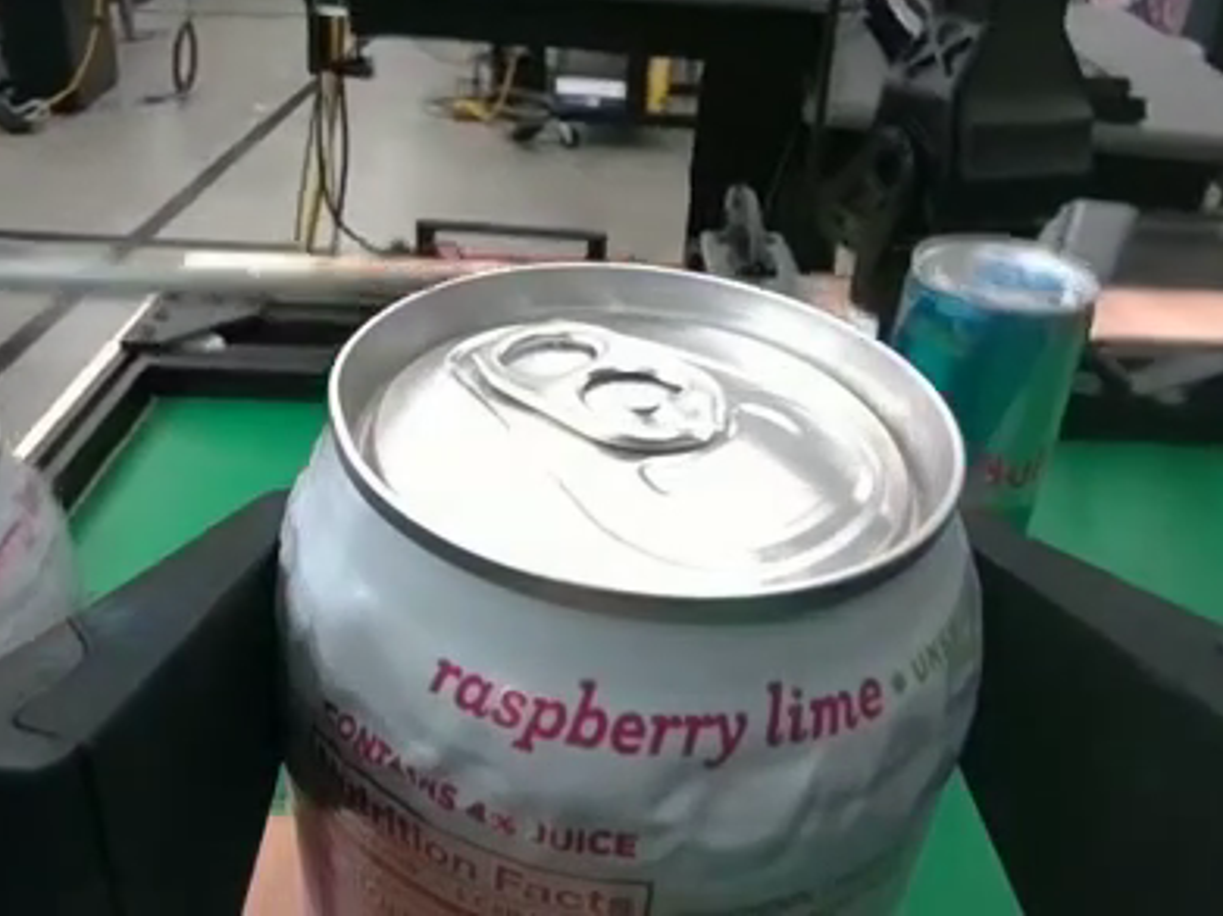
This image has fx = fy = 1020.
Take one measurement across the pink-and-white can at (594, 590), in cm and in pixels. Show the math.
Physical size ≈ 5.6 cm
Endpoints: (283, 590), (974, 590)
Size in pixels = 974 - 283 = 691 px
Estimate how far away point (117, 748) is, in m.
0.062
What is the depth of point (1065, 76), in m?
0.395
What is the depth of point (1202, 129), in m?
0.704
